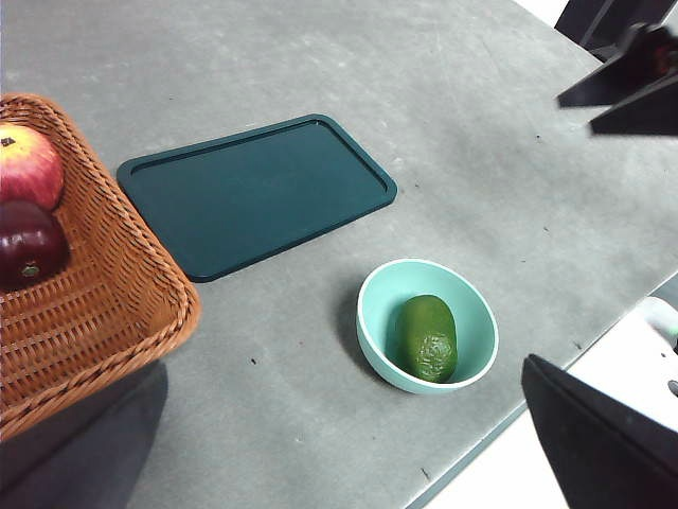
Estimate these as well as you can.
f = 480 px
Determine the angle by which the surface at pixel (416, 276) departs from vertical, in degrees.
~23 deg.
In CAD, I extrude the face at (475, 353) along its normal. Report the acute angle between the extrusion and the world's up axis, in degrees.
~58 deg.
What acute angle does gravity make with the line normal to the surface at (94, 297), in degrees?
~1 deg.
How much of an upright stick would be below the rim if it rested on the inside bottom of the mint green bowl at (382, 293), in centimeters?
~4.0 cm.
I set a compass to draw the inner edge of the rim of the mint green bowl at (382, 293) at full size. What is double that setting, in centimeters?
~11.4 cm.
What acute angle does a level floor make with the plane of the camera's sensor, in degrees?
~41 deg.
